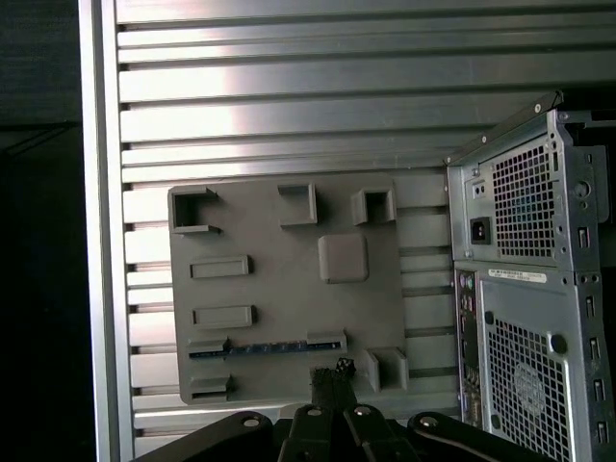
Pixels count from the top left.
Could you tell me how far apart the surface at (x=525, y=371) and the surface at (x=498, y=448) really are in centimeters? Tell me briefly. I'd say 20.2 cm.
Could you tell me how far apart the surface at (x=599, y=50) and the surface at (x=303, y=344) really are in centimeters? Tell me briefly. I'd say 41.7 cm.
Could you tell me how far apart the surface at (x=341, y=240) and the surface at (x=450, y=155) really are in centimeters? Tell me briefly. I'd say 19.2 cm.
